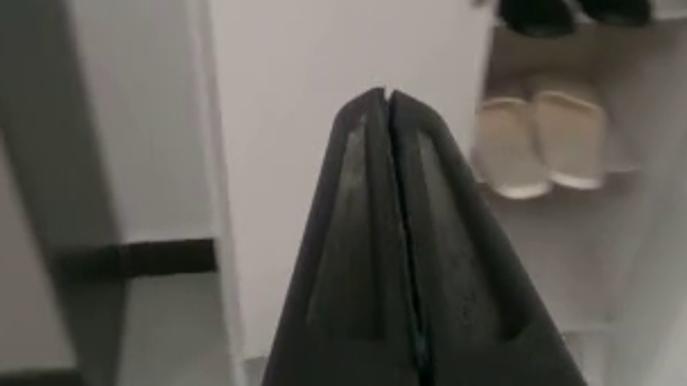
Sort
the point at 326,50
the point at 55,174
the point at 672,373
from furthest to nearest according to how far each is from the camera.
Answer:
the point at 672,373, the point at 55,174, the point at 326,50

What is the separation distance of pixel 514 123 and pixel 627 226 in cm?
18.6

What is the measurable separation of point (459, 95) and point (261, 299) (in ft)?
1.08

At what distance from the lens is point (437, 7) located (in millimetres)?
618

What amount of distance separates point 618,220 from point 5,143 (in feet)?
2.30

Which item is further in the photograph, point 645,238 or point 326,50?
point 645,238

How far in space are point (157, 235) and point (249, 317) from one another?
0.34m

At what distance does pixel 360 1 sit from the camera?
605 millimetres

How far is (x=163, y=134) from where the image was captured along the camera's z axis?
3.347 feet

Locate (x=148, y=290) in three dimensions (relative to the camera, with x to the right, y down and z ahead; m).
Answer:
(-0.295, 0.144, 1.140)

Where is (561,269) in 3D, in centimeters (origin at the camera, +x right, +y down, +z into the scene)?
(29.6, 10.3, 104.3)

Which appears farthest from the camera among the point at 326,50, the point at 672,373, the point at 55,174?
the point at 672,373

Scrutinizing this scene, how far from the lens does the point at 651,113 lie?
0.84 metres

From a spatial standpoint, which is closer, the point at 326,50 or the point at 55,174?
the point at 326,50

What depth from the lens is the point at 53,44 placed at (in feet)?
2.61

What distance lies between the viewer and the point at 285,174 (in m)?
0.73

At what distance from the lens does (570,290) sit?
102.2 centimetres

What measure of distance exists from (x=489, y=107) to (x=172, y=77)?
1.315 ft

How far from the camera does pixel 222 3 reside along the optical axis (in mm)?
587

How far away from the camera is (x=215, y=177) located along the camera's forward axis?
71.0 centimetres

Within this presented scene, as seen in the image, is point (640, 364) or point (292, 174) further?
point (640, 364)

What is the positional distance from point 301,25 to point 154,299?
2.123ft

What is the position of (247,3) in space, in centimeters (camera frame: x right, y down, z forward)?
(-7.7, -15.1, 59.1)
